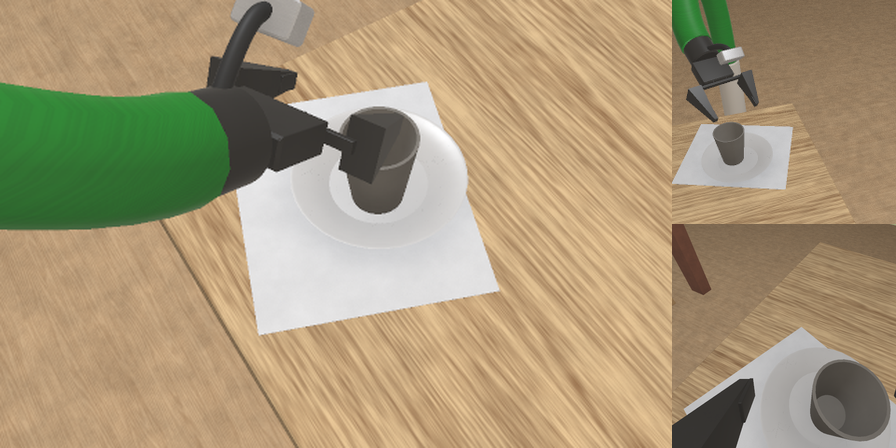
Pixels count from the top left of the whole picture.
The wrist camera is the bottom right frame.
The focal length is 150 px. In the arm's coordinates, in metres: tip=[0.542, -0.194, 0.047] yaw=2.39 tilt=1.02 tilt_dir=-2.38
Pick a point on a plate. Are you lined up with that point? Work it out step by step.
Plate: at (794, 404)
Where the gripper would land if lowered vertically: (816, 400)
Error right in the image: about -0.013 m
Error up in the image: about 0.015 m (measured in the arm's xy plane; from this camera angle, the point appears below the landing spot)
Image right, in the arm's axes = (cos(yaw), sin(yaw)) = (cos(2.39), sin(2.39)) = (-0.731, 0.683)
Image up, in the arm's axes = (-sin(yaw), cos(yaw)) = (-0.683, -0.731)
Move = error right * image right + error up * image up = -0.013 * (-0.731, 0.683) + 0.015 * (-0.683, -0.731) = (-0.001, -0.020) m
New position = tip + move = (0.542, -0.194) + (-0.001, -0.020) = (0.541, -0.214) m
Distance to move = sqrt((-0.001)^2 + (-0.020)^2) = 0.02002 m
Lined up (within 0.02 m)? 0.02002 >= 0.02, so no
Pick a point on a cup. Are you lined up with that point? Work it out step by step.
Cup: at (849, 401)
Where the gripper would land if lowered vertically: (816, 400)
Error right in the image: about 0.056 m
Error up in the image: about 0.015 m
Image right, in the arm's axes = (cos(yaw), sin(yaw)) = (cos(2.39), sin(2.39)) = (-0.731, 0.683)
Image up, in the arm's axes = (-sin(yaw), cos(yaw)) = (-0.683, -0.731)
Move = error right * image right + error up * image up = 0.056 * (-0.731, 0.683) + 0.015 * (-0.683, -0.731) = (-0.051, 0.027) m
New position = tip + move = (0.542, -0.194) + (-0.051, 0.027) = (0.491, -0.167) m
Distance to move = sqrt((-0.051)^2 + 0.027^2) = 0.058 m
Lined up (within 0.02 m)? 0.058 >= 0.02, so no
